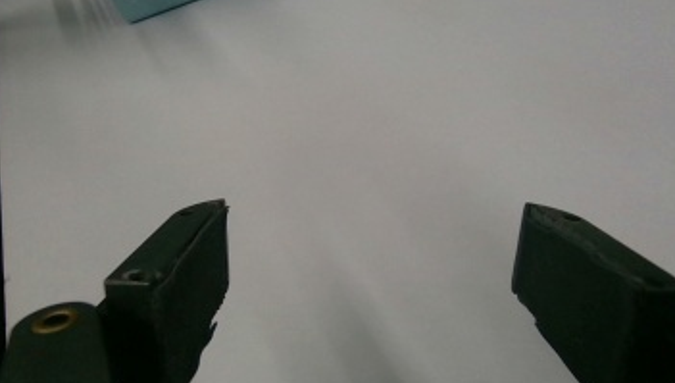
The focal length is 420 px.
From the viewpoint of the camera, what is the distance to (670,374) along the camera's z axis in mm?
67

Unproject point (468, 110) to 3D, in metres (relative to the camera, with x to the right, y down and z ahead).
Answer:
(0.076, -0.047, 0.246)

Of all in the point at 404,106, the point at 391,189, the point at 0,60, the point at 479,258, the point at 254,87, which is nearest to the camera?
the point at 479,258

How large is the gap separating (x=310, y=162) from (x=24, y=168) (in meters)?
0.183

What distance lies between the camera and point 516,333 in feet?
0.532

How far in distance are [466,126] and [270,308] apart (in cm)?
14.6

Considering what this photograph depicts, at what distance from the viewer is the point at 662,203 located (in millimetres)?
192

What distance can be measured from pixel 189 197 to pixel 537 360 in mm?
182

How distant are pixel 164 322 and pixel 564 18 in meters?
0.327

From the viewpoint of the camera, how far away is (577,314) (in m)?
0.078

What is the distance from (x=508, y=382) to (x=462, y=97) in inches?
6.41

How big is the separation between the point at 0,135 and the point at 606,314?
1.150ft

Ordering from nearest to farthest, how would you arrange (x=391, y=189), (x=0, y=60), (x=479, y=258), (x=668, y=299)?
(x=668, y=299) < (x=479, y=258) < (x=391, y=189) < (x=0, y=60)

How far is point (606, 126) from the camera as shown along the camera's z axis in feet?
0.739

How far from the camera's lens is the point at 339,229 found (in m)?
0.203

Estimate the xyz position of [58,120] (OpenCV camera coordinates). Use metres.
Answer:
(-0.193, -0.049, 0.284)

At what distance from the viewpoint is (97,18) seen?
1.226ft

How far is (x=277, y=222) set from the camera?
0.210 m

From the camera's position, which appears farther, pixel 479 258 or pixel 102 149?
pixel 102 149

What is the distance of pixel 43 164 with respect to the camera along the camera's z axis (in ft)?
0.844

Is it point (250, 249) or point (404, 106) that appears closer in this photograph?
point (250, 249)

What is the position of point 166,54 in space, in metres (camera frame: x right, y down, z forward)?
(-0.134, -0.107, 0.323)

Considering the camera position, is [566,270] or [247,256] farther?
[247,256]
